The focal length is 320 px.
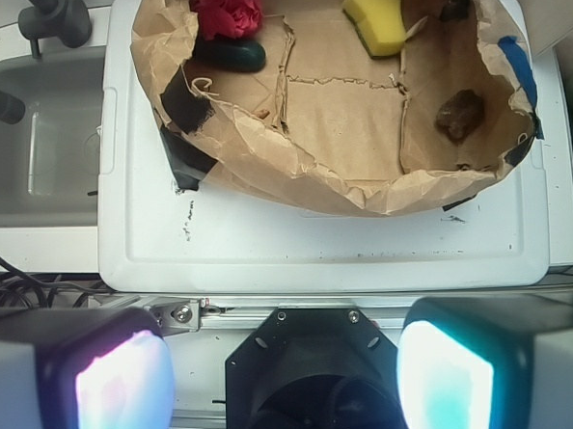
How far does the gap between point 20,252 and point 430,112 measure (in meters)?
0.423

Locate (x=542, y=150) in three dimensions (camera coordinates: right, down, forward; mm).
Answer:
(240, -60, 287)

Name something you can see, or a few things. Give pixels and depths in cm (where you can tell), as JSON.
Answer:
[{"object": "bag", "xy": [269, 175]}, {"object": "sponge", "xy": [375, 19], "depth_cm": 26.2}, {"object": "sink", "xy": [39, 144], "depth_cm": 37.0}]

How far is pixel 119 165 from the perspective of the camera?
279mm

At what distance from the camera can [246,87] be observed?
284 mm

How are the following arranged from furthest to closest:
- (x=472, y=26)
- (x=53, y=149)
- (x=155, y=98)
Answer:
(x=53, y=149), (x=472, y=26), (x=155, y=98)

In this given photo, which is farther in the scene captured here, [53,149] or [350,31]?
[53,149]

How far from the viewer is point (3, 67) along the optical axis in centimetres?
31.5

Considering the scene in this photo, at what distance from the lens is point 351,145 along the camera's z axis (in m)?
0.282

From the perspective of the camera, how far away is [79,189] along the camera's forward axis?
366 mm

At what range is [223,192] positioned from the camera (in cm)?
27.7

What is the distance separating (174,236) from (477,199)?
26.9cm

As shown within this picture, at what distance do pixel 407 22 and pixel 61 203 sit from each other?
0.422 metres

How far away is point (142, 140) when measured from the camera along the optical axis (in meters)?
0.280

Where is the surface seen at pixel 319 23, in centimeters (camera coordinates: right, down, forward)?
(3.1, -17.8, 29.0)

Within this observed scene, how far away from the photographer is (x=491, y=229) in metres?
0.280

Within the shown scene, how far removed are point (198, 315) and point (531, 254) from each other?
0.986 feet
